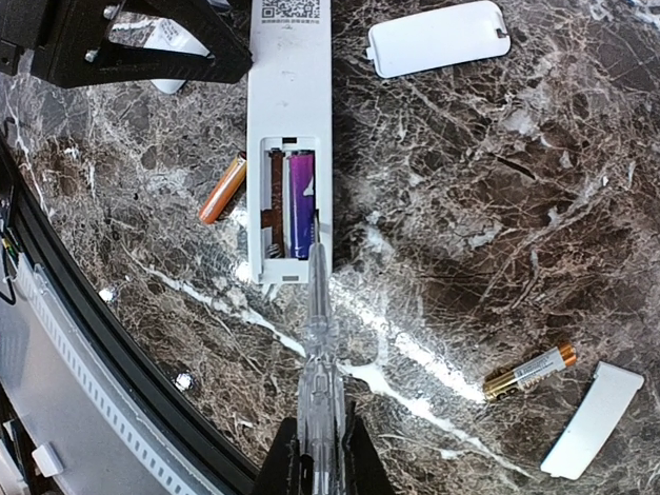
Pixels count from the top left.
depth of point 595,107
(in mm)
113
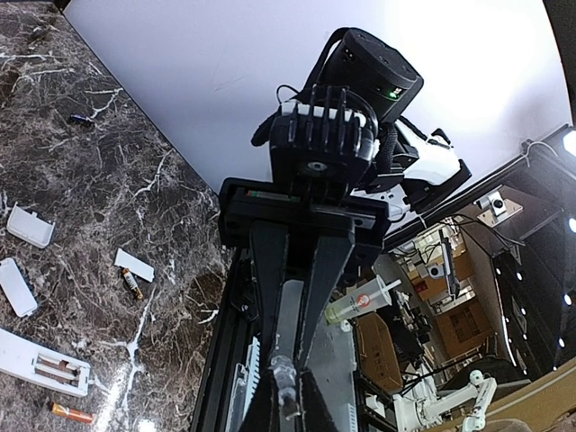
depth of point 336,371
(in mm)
705
